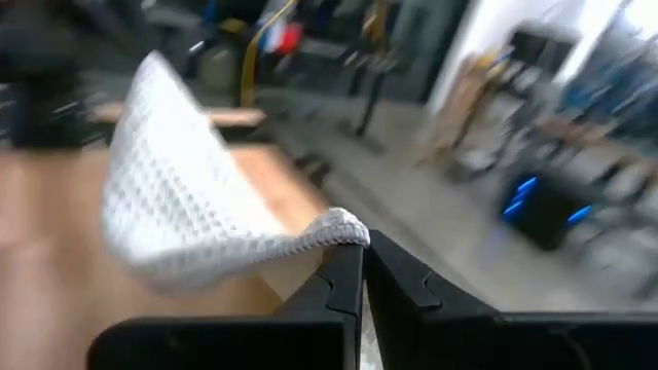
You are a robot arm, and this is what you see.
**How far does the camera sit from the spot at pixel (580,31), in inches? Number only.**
141.2

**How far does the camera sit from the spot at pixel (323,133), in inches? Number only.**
145.7

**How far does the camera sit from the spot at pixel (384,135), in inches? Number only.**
159.5

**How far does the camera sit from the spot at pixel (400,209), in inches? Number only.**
107.9

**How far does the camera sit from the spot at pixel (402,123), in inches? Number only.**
177.7

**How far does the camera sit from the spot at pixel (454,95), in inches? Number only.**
175.4

